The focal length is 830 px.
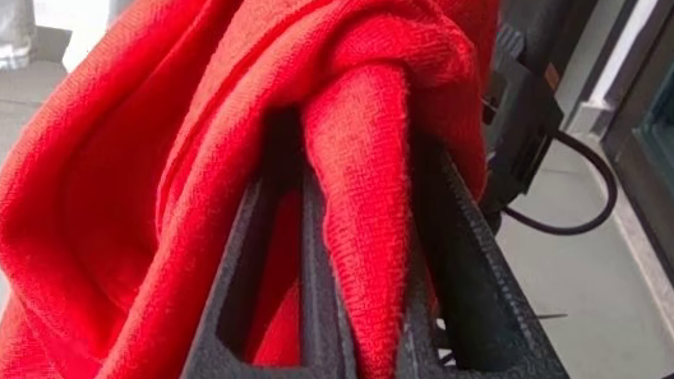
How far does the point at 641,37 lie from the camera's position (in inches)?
64.18

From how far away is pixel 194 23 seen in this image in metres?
0.122

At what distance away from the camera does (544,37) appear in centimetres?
49.1

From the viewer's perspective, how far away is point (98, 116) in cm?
12.4

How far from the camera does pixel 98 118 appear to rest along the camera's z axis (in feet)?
0.409

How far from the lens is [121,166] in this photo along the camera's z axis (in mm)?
132
